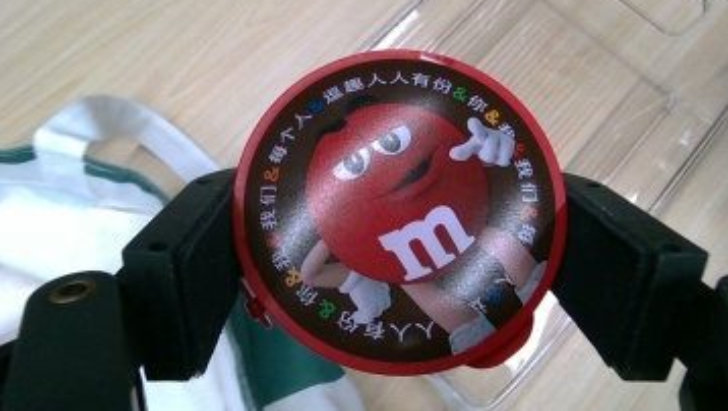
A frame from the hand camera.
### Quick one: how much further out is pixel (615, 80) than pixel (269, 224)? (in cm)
By about 22.9 cm.

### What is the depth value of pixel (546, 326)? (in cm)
Roughly 27.4 cm from the viewpoint.

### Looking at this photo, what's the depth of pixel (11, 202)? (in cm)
It's roughly 23.5 cm from the lens.

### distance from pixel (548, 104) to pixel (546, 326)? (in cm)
Close to 14.9 cm.

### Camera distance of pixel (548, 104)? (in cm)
Around 30.5 cm.

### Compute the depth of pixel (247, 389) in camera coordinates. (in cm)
It's about 19.6 cm away.

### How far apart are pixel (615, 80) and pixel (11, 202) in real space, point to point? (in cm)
It's about 38.5 cm.

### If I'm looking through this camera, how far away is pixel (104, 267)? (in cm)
Its depth is about 23.1 cm.

